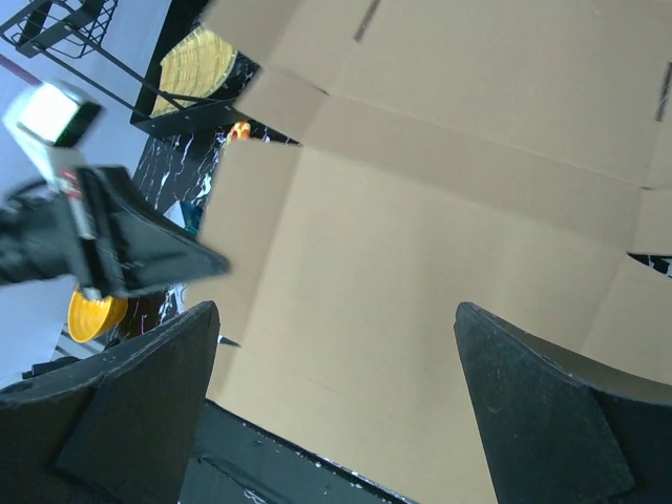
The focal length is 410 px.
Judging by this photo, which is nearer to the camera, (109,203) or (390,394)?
(109,203)

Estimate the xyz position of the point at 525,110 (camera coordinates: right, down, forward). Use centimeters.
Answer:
(14.9, -11.7, 32.9)

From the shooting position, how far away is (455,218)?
316mm

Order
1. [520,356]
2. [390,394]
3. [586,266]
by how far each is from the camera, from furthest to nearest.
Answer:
[390,394] > [586,266] > [520,356]

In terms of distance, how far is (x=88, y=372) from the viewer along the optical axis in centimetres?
8.3

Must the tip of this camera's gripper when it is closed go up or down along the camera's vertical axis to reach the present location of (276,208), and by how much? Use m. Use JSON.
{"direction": "up", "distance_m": 0.059}

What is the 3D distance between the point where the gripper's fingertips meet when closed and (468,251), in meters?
0.19

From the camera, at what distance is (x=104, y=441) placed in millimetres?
77

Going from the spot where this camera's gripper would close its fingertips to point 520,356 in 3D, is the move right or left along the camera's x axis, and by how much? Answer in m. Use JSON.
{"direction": "right", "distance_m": 0.044}

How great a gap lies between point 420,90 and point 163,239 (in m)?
0.24

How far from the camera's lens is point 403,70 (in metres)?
0.35

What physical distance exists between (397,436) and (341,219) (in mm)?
180

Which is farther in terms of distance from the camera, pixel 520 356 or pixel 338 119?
pixel 338 119

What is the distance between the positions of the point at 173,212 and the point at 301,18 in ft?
1.19

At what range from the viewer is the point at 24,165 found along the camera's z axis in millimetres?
682

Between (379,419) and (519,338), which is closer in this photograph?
(519,338)

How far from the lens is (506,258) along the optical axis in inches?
11.87

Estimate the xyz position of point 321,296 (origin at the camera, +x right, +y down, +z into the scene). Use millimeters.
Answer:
(-15, 33, 337)

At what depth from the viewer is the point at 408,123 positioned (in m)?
0.34

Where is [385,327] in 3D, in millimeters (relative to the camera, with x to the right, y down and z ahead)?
(36, 56, 329)

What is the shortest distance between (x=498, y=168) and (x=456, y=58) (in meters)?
0.10

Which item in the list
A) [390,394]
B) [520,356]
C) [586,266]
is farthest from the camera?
[390,394]

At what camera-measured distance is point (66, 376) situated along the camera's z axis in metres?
0.08

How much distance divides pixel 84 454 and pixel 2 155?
79.5 centimetres

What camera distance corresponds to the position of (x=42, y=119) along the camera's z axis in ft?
0.91

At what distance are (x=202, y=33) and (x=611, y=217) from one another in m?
0.68

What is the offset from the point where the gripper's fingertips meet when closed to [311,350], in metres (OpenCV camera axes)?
(-0.022, 0.059, 0.194)
